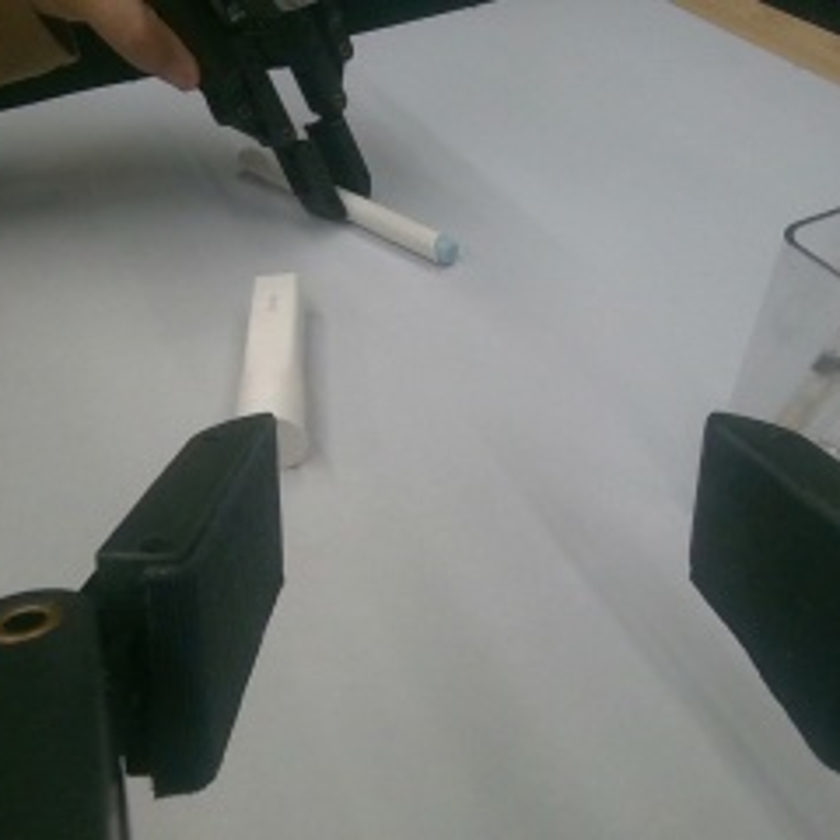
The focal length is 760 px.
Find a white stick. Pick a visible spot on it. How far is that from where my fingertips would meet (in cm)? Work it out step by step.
Where the fingertips would meet: at (469, 464), depth ≈ 11.2 cm
White stick: at (271, 379), depth ≈ 26.6 cm
Forward = object depth - fingertip depth = 26.6 - 11.2 = 15.4 cm
Right of the fingertips ≈ -5.7 cm
Down from the fingertips ≈ -2.0 cm
Total distance = √(forward² + right² + down²) = √(15.4² + (-5.7)² + (-2.0)²) = 16.5 cm
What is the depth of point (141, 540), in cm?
7.1
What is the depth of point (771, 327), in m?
0.189
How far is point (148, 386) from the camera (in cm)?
29.7
